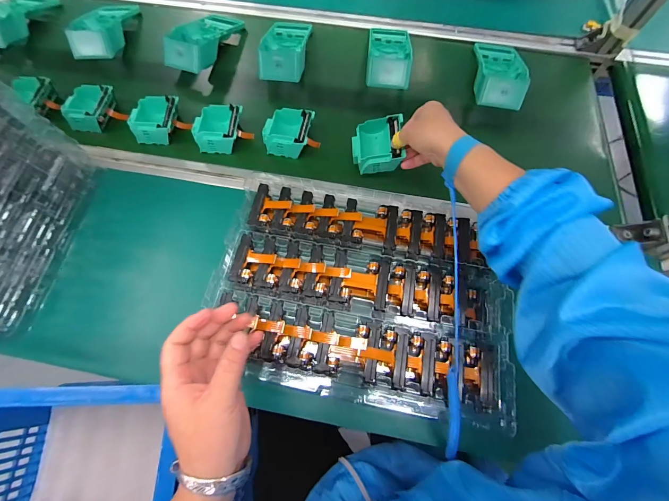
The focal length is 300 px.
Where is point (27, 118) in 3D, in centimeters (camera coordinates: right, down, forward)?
(-39.9, -17.2, 38.7)

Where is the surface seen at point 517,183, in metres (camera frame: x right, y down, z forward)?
(0.176, -0.065, 0.287)

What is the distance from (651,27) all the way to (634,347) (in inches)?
100.91

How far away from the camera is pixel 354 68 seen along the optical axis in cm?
62.4

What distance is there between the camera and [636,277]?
0.744 ft

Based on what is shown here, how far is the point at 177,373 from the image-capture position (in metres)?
0.24

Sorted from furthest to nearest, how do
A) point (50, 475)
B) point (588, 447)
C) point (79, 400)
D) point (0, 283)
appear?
1. point (50, 475)
2. point (0, 283)
3. point (79, 400)
4. point (588, 447)

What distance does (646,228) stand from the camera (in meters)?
0.44

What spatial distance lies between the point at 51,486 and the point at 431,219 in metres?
0.90

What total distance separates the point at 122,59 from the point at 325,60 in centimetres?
42.9

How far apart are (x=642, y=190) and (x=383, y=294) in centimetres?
57.5

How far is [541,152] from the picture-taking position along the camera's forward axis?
0.69 m

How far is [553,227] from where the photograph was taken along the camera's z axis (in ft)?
0.84

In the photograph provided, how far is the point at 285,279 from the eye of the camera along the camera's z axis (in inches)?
15.39

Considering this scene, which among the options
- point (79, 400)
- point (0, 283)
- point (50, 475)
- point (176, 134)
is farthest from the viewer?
point (50, 475)

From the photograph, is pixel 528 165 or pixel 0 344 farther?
pixel 528 165

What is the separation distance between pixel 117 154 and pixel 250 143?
0.23m

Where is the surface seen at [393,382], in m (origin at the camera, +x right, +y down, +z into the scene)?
(0.068, 0.153, 0.344)

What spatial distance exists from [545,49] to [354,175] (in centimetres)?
53.0

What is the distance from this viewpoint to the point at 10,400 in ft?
1.04

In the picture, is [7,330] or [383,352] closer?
[383,352]

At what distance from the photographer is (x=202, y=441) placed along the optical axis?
221mm
